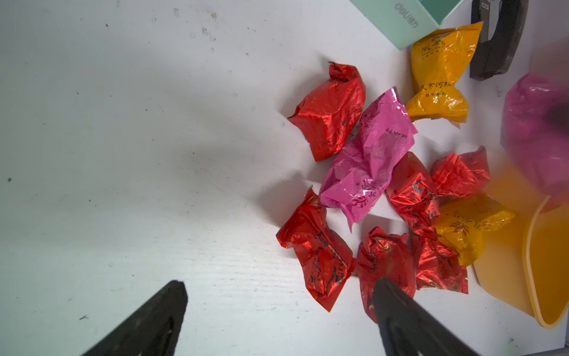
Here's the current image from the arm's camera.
(1) In the approach direction, what's the distance between the fingertips and the red packet located at 324,255? I need it in inches. A rough figure will do. Return JSON.
Solution: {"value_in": 2}
